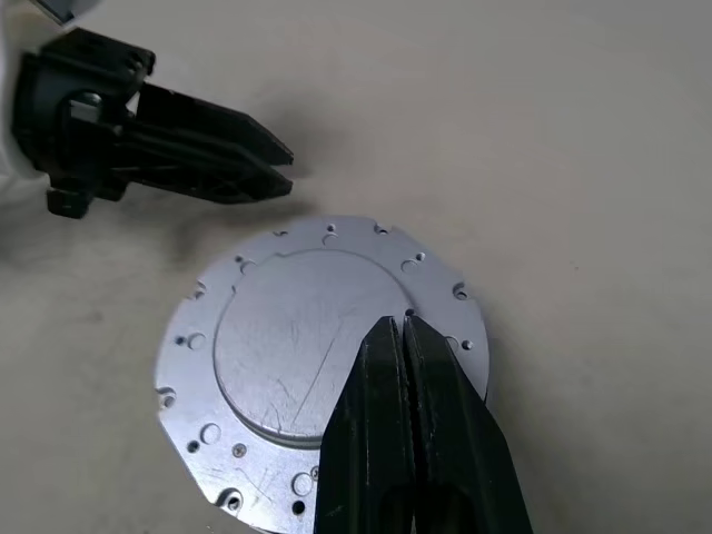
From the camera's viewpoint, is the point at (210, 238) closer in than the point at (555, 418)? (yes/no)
No.
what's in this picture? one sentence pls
Two black grippers near a round silvery plate on a plain, light-colored surface.
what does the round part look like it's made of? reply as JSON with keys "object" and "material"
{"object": "round part", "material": "metal"}
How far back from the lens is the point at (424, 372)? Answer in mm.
Around 74 mm.
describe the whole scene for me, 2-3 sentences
A silvery disc with a raised, scratched center and small holes around its rim lies on a plain beige-grey surface. Black gripper fingers reach in from the bottom and overlap the disc. Another black gripper comes in from the upper left, with its fingers slightly apart.
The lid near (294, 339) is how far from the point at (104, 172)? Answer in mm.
Around 108 mm.
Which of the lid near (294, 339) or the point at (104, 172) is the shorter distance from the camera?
The lid near (294, 339).
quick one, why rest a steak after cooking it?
So it keeps more of its juices
